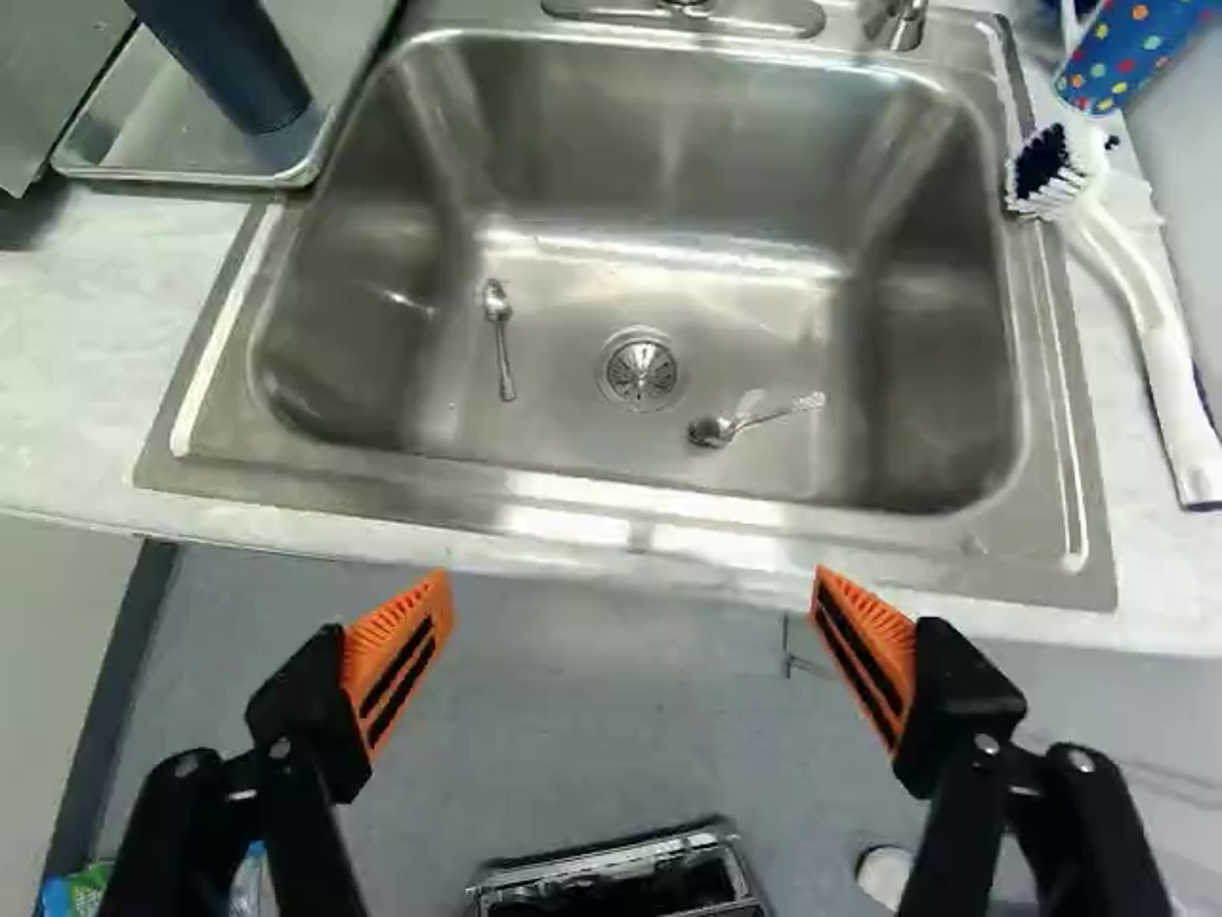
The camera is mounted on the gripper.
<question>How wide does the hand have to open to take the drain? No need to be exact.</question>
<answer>4 inches</answer>
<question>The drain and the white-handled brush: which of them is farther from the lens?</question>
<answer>the drain</answer>
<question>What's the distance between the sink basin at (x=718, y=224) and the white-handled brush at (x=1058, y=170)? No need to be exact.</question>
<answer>13 inches</answer>
